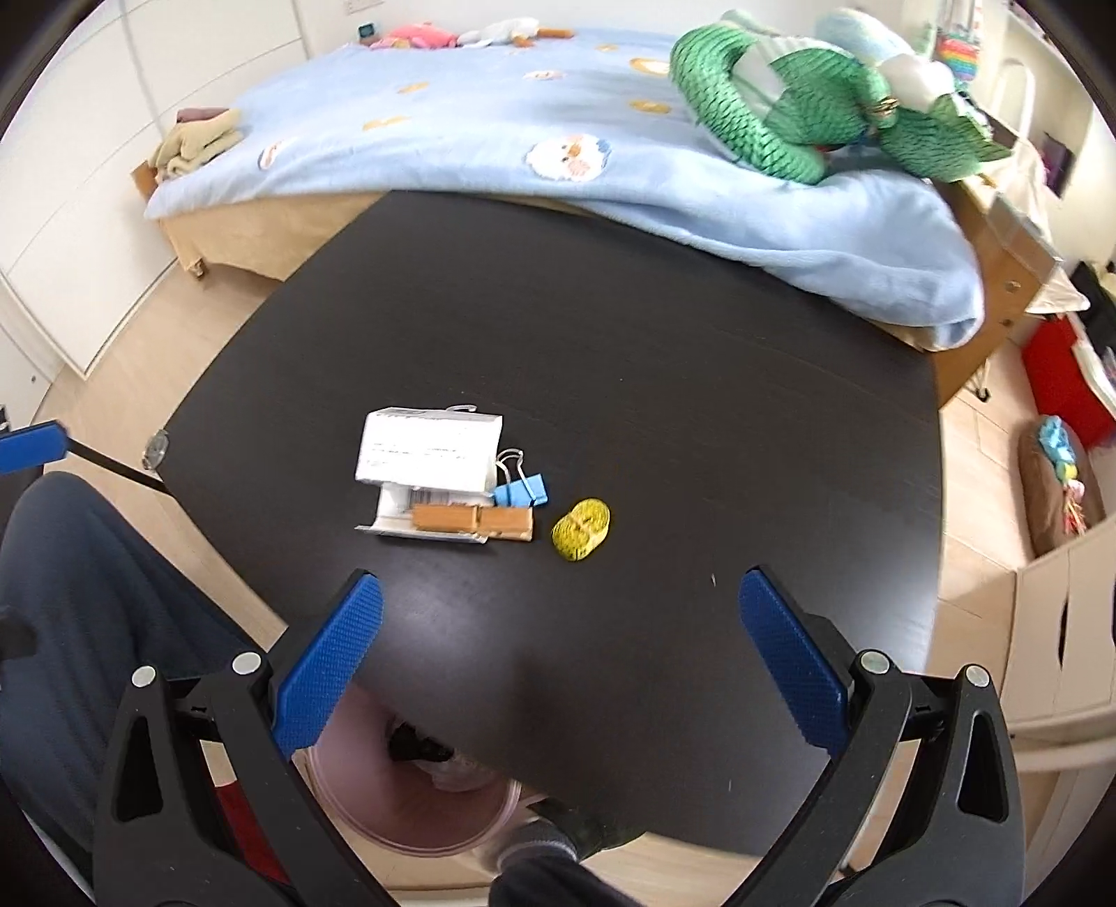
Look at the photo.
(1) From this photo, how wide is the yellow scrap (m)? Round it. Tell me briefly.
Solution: 0.02 m wide.
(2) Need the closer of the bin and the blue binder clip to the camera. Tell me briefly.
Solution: Looks like the blue binder clip.
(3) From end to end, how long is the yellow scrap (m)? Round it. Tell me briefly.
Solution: Looks like 0.03 m.
